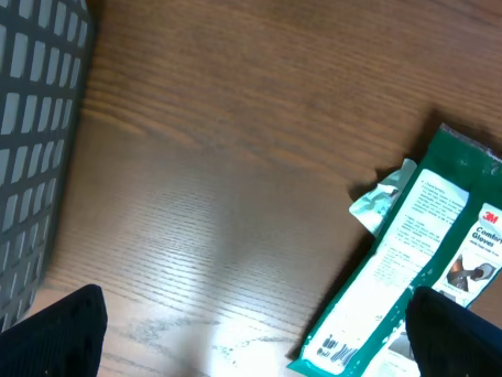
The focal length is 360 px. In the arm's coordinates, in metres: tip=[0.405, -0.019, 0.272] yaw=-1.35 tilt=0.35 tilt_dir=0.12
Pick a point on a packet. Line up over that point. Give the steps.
Packet: at (472, 204)
Going straight down, the gripper lands at: (242, 181)
Error right in the image ≈ 0.219 m
Error up in the image ≈ -0.016 m
Image right, in the arm's axes = (cos(yaw), sin(yaw)) = (cos(-1.35), sin(-1.35)) = (0.219, -0.976)
Image up, in the arm's axes = (-sin(yaw), cos(yaw)) = (0.976, 0.219)
Move = error right × image right + error up × image up = 0.219 × (0.219, -0.976) + (-0.016) × (0.976, 0.219) = (0.032, -0.217) m
Goal = tip + move = (0.405, -0.019) + (0.032, -0.217) = (0.437, -0.236) m
Distance to move = √(0.032² + (-0.217)²) = 0.219 m
Lined up to begin with (within 0.02 m)? 0.219 ≥ 0.02, so no
